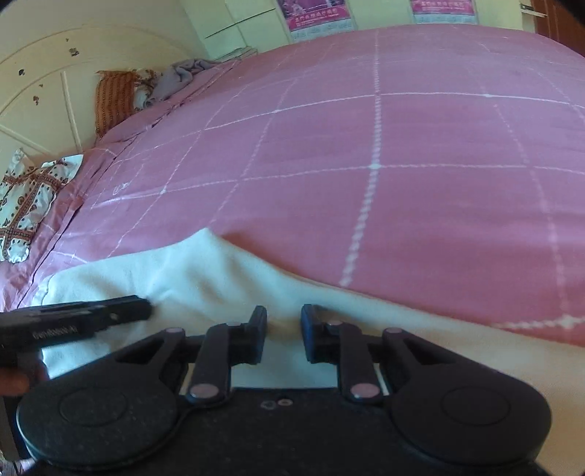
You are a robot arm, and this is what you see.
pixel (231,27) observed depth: 128 centimeters
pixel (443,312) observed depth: 14 centimeters
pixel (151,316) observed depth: 19 centimeters
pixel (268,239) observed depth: 23 centimeters
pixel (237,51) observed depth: 133 centimeters
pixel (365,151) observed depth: 26 centimeters
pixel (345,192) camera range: 23 centimeters
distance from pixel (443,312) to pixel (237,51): 176 centimeters
